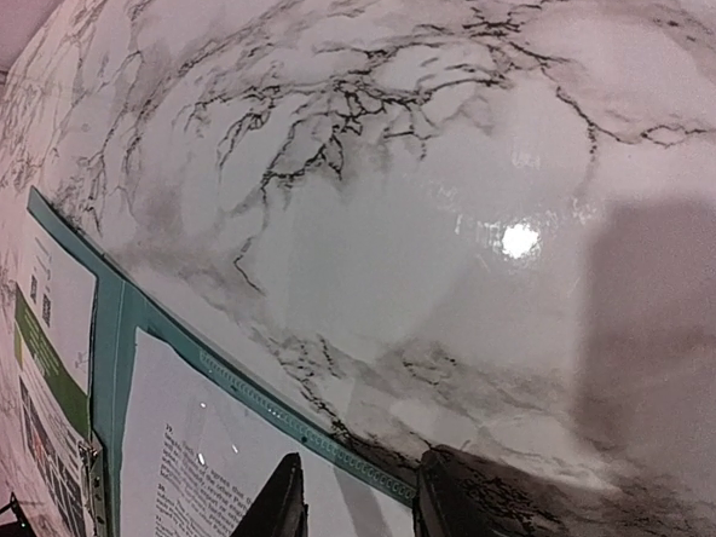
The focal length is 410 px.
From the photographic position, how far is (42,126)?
0.280 metres

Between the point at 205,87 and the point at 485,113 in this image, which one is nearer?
the point at 485,113

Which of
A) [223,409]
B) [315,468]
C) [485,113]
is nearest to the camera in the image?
[485,113]

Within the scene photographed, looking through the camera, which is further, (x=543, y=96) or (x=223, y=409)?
(x=223, y=409)

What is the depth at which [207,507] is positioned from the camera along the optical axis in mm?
143

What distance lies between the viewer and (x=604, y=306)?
0.252 ft

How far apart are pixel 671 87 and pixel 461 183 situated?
5.6cm

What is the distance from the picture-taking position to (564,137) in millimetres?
81

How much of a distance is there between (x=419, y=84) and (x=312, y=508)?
0.129 m

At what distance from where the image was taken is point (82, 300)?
20.2 centimetres

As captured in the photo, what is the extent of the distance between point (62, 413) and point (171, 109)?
0.221 meters

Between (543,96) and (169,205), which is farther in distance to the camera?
(169,205)

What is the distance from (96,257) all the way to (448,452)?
19.8cm

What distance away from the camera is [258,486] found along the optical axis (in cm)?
12.8

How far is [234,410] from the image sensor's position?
133 millimetres

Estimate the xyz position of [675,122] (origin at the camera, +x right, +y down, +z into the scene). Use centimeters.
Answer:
(6.9, -3.1, 6.7)

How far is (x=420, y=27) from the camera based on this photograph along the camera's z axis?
0.099 metres

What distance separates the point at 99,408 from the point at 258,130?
18.0cm

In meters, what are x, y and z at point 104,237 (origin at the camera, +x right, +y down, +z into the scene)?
(-0.133, -0.015, 0.188)

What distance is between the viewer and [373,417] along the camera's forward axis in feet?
0.345

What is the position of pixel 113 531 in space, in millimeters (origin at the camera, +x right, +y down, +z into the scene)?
(-158, 172, 198)

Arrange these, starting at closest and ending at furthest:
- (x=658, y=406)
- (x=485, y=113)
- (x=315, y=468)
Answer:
1. (x=658, y=406)
2. (x=485, y=113)
3. (x=315, y=468)

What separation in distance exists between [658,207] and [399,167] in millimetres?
63
